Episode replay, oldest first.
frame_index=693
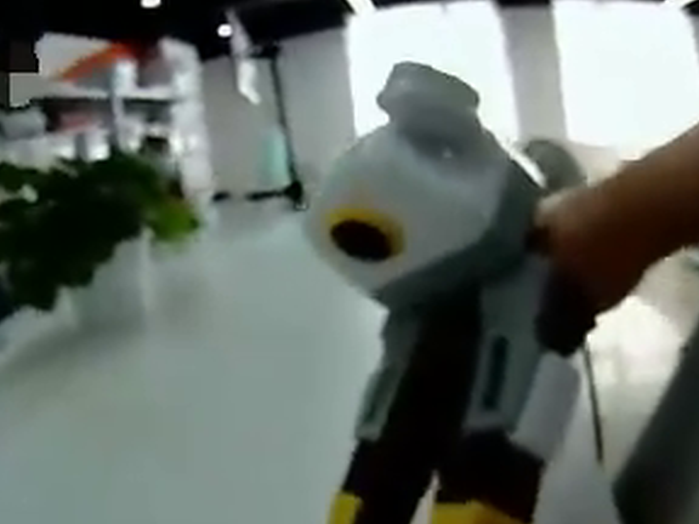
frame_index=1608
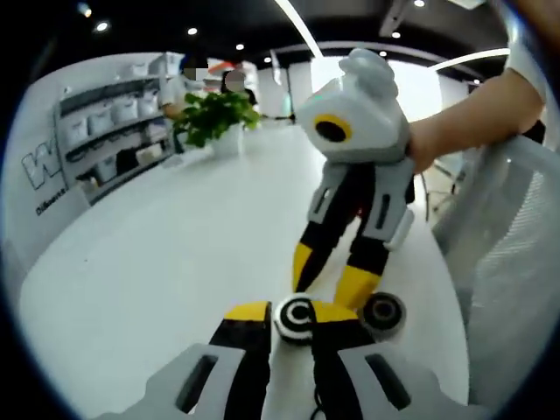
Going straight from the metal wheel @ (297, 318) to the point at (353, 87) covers 16 centimeters.
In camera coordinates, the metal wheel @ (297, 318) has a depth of 12 centimeters.
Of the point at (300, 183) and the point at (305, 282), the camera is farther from the point at (300, 183).
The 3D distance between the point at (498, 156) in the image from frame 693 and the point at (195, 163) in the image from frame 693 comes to 477 centimeters.
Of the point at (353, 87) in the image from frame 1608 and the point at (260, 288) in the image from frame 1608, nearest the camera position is the point at (353, 87) in the image from frame 1608.
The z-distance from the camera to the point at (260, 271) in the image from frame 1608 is 19 centimeters.
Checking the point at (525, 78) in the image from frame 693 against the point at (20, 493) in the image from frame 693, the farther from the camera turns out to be the point at (525, 78) in the image from frame 693.
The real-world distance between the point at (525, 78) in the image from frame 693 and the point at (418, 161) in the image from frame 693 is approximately 512 centimeters.
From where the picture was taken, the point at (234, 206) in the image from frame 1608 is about 33 centimeters away.
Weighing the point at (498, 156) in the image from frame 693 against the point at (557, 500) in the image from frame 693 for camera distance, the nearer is the point at (498, 156) in the image from frame 693.
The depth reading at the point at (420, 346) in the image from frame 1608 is 9 centimeters.
